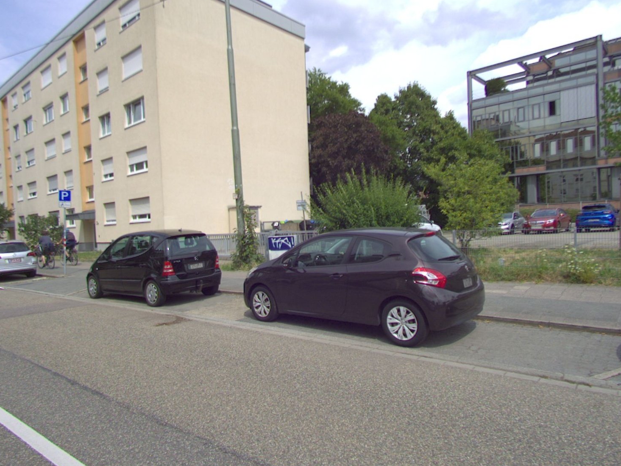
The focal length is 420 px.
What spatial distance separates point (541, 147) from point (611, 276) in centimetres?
3968

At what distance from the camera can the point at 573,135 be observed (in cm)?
4165

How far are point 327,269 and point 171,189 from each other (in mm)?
18767

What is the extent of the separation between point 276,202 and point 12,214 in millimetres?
25389

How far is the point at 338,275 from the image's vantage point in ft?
19.7

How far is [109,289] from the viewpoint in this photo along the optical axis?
32.1 ft

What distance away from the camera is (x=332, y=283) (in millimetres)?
5933

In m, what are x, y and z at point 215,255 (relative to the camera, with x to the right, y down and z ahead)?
(-2.12, 0.48, 9.38)

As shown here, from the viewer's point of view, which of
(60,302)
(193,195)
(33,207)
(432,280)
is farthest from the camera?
(33,207)

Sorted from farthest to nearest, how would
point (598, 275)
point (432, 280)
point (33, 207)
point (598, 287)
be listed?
point (33, 207)
point (598, 275)
point (598, 287)
point (432, 280)

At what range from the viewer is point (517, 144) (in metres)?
44.8

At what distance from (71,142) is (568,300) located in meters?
32.2

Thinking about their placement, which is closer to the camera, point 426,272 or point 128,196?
point 426,272

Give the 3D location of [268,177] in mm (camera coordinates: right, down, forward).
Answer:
(-2866, -3626, 28538)

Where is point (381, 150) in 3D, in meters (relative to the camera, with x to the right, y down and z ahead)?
(5.22, -5.95, 31.64)

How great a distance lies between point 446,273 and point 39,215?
1525 inches

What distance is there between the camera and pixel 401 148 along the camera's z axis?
126 feet

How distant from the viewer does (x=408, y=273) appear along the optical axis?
5.28m

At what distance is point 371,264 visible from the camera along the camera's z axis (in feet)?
18.2

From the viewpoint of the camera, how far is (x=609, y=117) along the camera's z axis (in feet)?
34.9

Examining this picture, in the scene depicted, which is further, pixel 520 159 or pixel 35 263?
pixel 520 159

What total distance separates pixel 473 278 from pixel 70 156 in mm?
32021

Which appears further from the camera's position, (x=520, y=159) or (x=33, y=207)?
(x=520, y=159)
